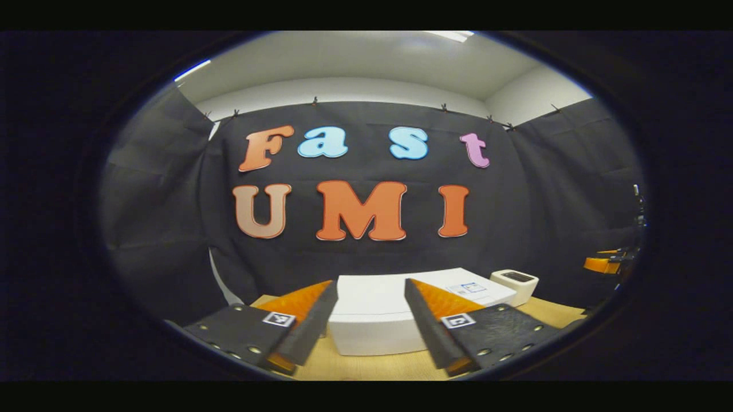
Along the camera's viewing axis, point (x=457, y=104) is 1382mm out.
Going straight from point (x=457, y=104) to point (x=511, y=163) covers 1007mm.
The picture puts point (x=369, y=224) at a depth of 764mm.
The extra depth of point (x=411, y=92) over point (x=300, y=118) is 508mm.
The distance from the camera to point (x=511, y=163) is 872mm.
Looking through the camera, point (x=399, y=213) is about 776mm away.
